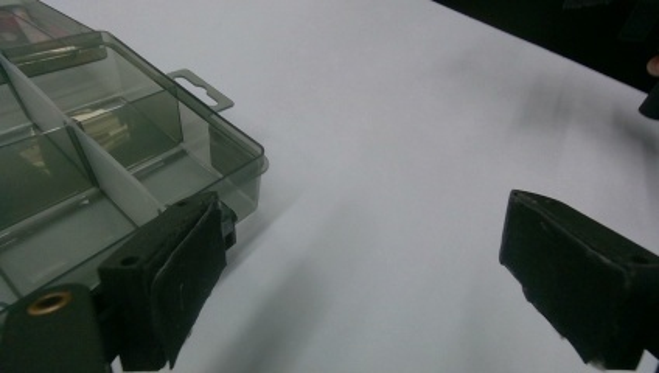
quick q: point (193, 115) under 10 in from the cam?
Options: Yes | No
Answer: Yes
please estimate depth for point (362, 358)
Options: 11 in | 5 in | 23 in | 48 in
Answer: 5 in
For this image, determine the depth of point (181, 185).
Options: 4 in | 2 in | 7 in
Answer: 7 in
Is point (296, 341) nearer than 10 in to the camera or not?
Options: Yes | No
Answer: Yes
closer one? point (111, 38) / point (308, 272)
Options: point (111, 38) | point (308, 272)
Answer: point (308, 272)
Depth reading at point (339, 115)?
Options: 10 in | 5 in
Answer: 10 in
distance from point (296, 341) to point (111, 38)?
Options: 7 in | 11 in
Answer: 7 in
